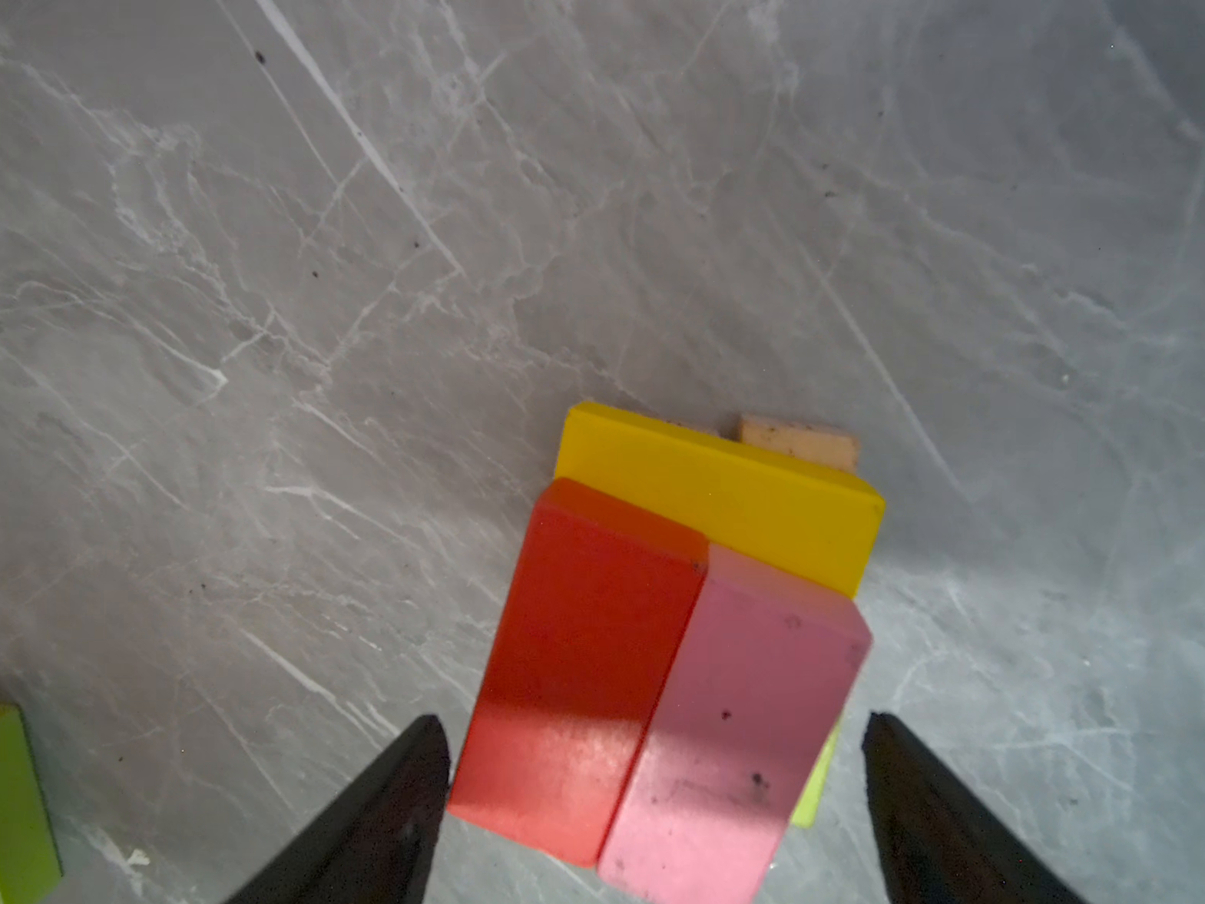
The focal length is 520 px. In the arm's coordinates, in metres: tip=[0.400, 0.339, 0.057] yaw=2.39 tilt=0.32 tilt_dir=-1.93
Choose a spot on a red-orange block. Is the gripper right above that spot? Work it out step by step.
Red-orange block: pixel (580, 663)
Spot straight below the gripper: (649, 742)
Error right in the picture ≈ -0.011 m
Error up in the picture ≈ 0.017 m
Picture right, in the arm's axes = (cos(yaw), sin(yaw)) = (cos(2.39), sin(2.39)) = (-0.731, 0.683)
Picture up, in the arm's axes = (-sin(yaw), cos(yaw)) = (-0.683, -0.731)
Move = error right × picture right + error up × picture up = -0.011 × (-0.731, 0.683) + 0.017 × (-0.683, -0.731) = (-0.004, -0.020) m
New position = tip + move = (0.400, 0.339) + (-0.004, -0.020) = (0.396, 0.319) m
Distance to move = √((-0.004)² + (-0.020)²) = 0.02040 m
Lined up (within 0.02 m)? 0.02040 ≥ 0.02, so no
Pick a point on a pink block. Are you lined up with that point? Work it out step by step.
Pink block: pixel (732, 734)
Spot straight below the gripper: (649, 742)
Error right in the picture ≈ 0.014 m
Error up in the picture ≈ 0.007 m
Picture right, in the arm's axes = (cos(yaw), sin(yaw)) = (cos(2.39), sin(2.39)) = (-0.731, 0.683)
Picture up, in the arm's axes = (-sin(yaw), cos(yaw)) = (-0.683, -0.731)
Move = error right × picture right + error up × picture up = 0.014 × (-0.731, 0.683) + 0.007 × (-0.683, -0.731) = (-0.015, 0.004) m
New position = tip + move = (0.400, 0.339) + (-0.015, 0.004) = (0.385, 0.343) m
Distance to move = √((-0.015)² + 0.004²) = 0.016 m
Lined up (within 0.02 m)? 0.016 < 0.02, so yes
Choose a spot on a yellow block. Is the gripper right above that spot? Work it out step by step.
Yellow block: pixel (732, 494)
Spot straight below the gripper: (649, 742)
Error right in the picture ≈ 0.013 m
Error up in the picture ≈ 0.041 m
Picture right, in the arm's axes = (cos(yaw), sin(yaw)) = (cos(2.39), sin(2.39)) = (-0.731, 0.683)
Picture up, in the arm's axes = (-sin(yaw), cos(yaw)) = (-0.683, -0.731)
Move = error right × picture right + error up × picture up = 0.013 × (-0.731, 0.683) + 0.041 × (-0.683, -0.731) = (-0.038, -0.021) m
New position = tip + move = (0.400, 0.339) + (-0.038, -0.021) = (0.362, 0.318) m
Distance to move = √((-0.038)² + (-0.021)²) = 0.043 m
Lined up (within 0.02 m)? 0.043 ≥ 0.02, so no
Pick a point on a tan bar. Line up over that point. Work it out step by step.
Tan bar: pixel (801, 442)
Spot straight below the gripper: (649, 742)
Error right in the picture ≈ 0.029 m
Error up in the picture ≈ 0.049 m
Picture right, in the arm's axes = (cos(yaw), sin(yaw)) = (cos(2.39), sin(2.39)) = (-0.731, 0.683)
Picture up, in the arm's axes = (-sin(yaw), cos(yaw)) = (-0.683, -0.731)
Move = error right × picture right + error up × picture up = 0.029 × (-0.731, 0.683) + 0.049 × (-0.683, -0.731) = (-0.055, -0.016) m
New position = tip + move = (0.400, 0.339) + (-0.055, -0.016) = (0.345, 0.323) m
Distance to move = √((-0.055)² + (-0.016)²) = 0.057 m
Lined up before the move (within 0.02 m)? 0.057 ≥ 0.02, so no
